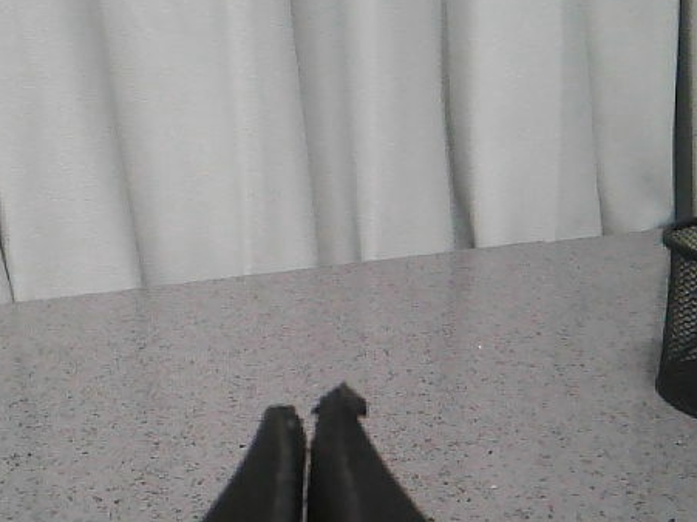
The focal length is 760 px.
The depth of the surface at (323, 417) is 108 mm.
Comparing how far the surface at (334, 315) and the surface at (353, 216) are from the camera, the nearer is the surface at (334, 315).
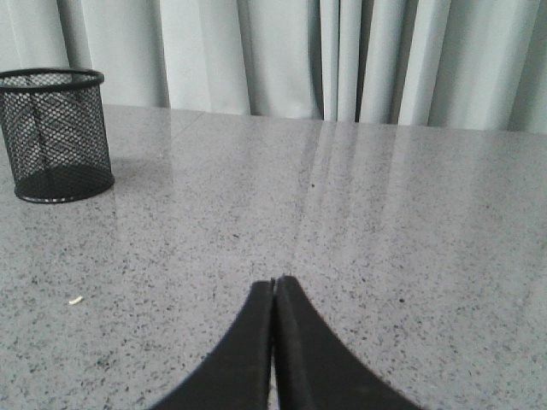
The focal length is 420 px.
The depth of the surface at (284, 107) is 675 mm.
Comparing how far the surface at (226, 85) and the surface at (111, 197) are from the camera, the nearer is the surface at (111, 197).
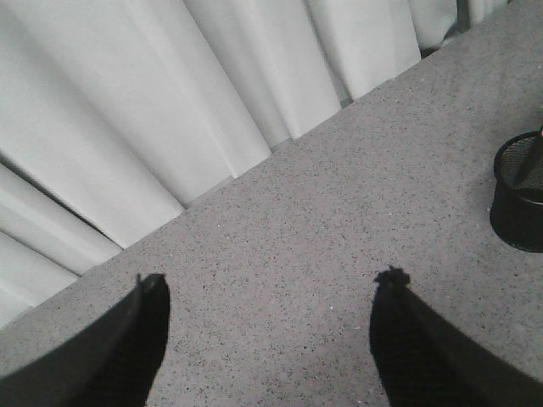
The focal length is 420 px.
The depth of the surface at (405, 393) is 91 mm.
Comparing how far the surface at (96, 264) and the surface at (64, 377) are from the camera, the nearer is the surface at (64, 377).
